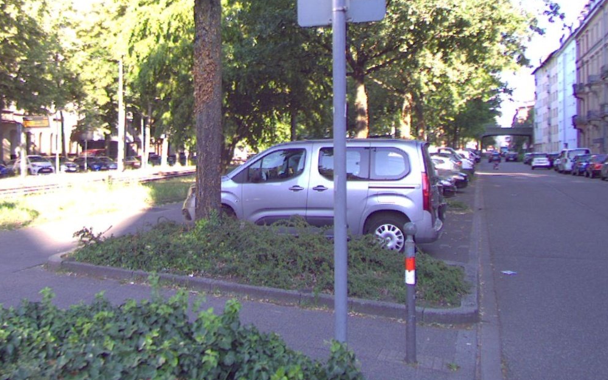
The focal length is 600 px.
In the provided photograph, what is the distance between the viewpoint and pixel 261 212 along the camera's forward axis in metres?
10.0

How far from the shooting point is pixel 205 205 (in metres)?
8.08

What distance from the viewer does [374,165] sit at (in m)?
9.71

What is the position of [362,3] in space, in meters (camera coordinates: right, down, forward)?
(0.27, -0.85, 2.92)

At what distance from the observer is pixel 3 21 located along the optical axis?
26126mm

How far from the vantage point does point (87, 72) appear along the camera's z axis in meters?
42.0

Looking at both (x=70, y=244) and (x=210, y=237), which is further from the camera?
(x=70, y=244)

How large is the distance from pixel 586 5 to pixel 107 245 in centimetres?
8335

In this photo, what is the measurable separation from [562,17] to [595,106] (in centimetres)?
4414

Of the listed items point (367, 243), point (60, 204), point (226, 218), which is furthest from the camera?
point (60, 204)

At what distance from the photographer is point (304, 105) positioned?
86.4ft

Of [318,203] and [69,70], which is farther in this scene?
[69,70]

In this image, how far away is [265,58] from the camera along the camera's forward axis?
2284cm

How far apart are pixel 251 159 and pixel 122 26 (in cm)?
1896

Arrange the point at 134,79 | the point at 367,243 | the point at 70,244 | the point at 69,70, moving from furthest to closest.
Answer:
the point at 69,70 > the point at 134,79 > the point at 70,244 > the point at 367,243

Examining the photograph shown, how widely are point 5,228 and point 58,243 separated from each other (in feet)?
6.53

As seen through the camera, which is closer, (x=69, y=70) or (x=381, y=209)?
(x=381, y=209)

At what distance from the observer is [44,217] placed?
11782 millimetres

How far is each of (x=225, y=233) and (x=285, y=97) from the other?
63.4 feet

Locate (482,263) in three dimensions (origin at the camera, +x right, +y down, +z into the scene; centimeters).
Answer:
(250, 100, 940)

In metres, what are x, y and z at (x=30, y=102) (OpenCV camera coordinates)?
(-16.59, -5.13, 34.50)

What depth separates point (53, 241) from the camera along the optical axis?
9.23 metres

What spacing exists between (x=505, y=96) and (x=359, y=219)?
191 ft
